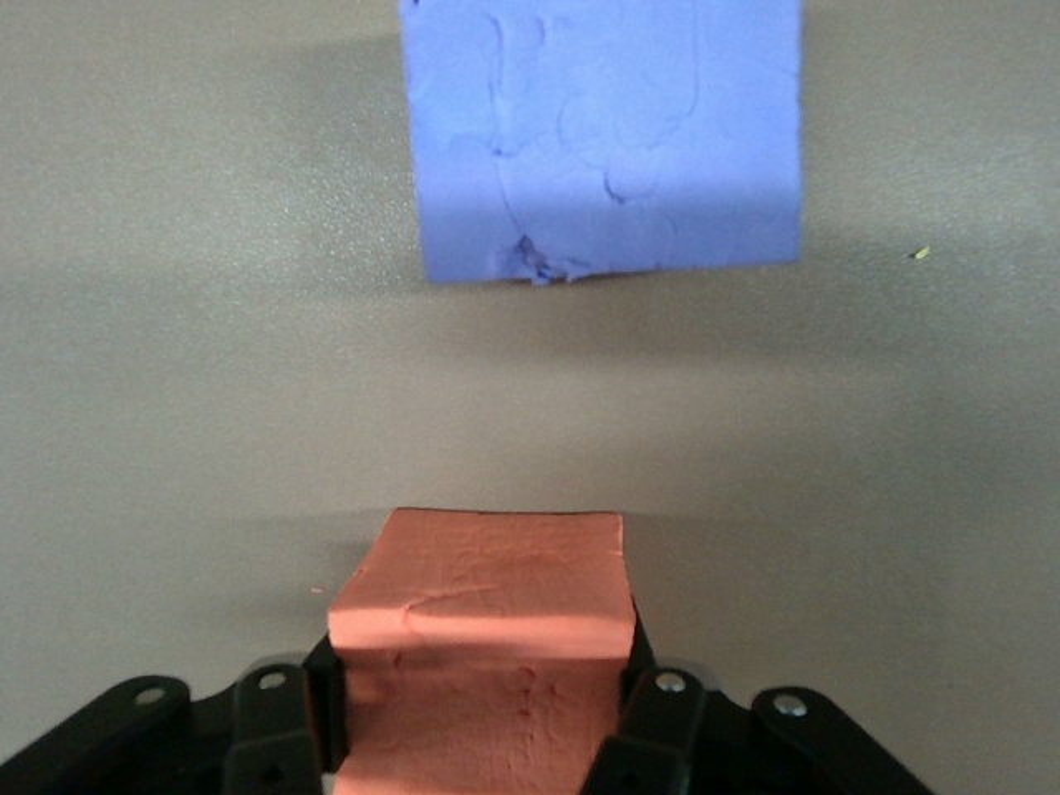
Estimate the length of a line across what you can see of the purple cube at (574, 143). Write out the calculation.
Physical size ~ 6.1 cm
Edge pixels: (409, 143), (800, 143)
Apparent size = 800 - 409 = 391 px
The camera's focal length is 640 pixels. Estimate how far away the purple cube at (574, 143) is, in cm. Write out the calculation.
Depth = focal length * physical size / apparent size = 640 * 6.1 / 391 = 10.0 cm
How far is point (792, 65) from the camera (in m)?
0.10
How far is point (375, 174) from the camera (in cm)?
15.8
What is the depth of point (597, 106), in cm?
9.9
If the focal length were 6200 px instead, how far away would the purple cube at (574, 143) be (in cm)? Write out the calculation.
Depth = focal length * physical size / apparent size = 6200 * 6.1 / 391 = 96.7 cm
